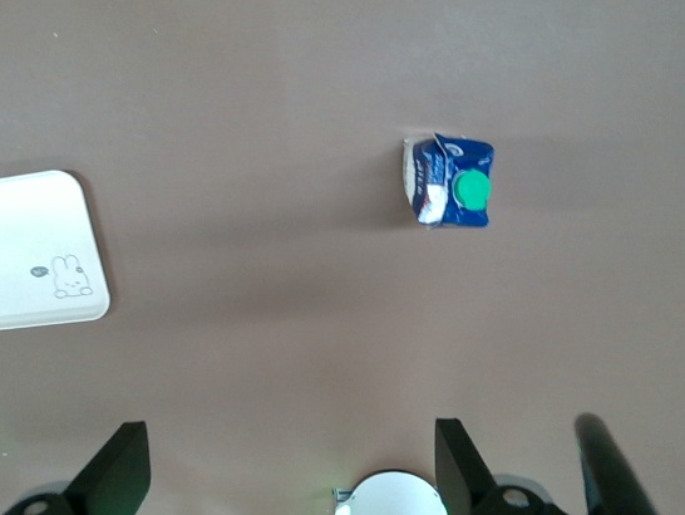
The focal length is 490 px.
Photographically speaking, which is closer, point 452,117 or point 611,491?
point 611,491

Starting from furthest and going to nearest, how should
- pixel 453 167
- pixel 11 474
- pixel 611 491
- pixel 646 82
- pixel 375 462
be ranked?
pixel 11 474, pixel 375 462, pixel 646 82, pixel 453 167, pixel 611 491

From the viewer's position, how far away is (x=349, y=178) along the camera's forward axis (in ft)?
2.079

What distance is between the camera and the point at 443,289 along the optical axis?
66.6 cm

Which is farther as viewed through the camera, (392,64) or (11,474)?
(11,474)

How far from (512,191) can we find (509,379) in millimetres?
267

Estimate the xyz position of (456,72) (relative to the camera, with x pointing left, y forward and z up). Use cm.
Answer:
(-13.8, 59.2, 22.6)

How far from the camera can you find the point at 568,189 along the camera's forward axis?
62.2 centimetres

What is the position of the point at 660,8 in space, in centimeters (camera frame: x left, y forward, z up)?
(-36.4, 56.2, 28.6)

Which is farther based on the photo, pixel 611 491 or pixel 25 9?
pixel 25 9

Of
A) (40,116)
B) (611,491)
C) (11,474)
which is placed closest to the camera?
(611,491)

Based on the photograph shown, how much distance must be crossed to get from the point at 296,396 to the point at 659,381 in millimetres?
508

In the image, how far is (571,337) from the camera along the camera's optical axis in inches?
26.52

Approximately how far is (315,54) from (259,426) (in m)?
0.539

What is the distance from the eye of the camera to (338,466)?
2.470 ft

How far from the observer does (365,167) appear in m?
0.629

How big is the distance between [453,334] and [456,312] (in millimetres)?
34

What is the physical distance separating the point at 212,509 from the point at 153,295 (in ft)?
1.233

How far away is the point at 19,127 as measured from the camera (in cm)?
63.9

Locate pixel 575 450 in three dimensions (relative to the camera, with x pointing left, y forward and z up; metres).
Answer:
(-0.339, 0.720, -0.281)

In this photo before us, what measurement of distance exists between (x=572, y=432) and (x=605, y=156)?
39.2 cm

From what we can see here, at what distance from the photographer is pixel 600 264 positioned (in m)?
0.645

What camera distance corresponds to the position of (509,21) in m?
0.574
